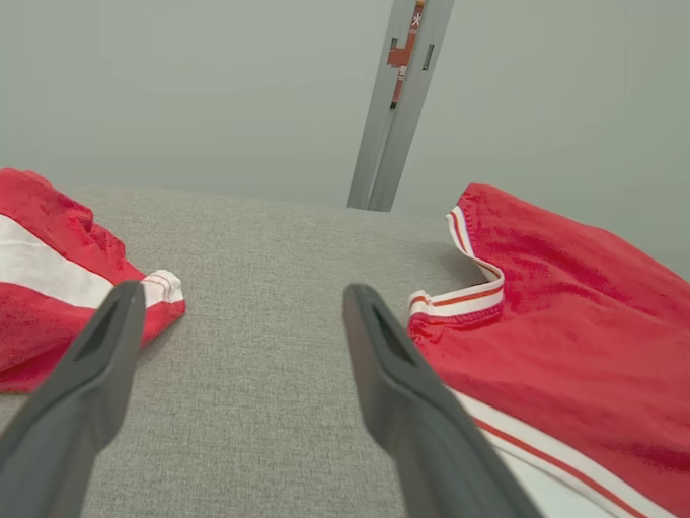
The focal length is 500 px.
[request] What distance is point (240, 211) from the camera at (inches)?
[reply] 17.7 in.
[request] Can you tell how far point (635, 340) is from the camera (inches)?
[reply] 12.7 in.
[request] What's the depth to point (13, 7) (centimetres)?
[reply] 59.1 cm.
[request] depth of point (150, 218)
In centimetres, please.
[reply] 39.6 cm.
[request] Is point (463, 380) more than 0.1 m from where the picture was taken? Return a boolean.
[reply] True
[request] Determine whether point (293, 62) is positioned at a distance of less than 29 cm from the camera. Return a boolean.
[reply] False
